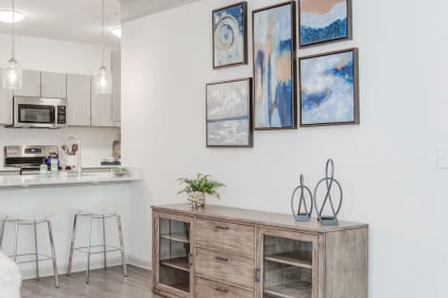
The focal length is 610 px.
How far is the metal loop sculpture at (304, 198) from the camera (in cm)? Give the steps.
Edge pixels: (302, 174), (302, 221)
True span ≈ 33.2 cm
Span in pixels = 221 - 174 = 47 px
Distance = focal length · true span / span in pixels = 610 · 33.2 / 47 = 430.9 cm
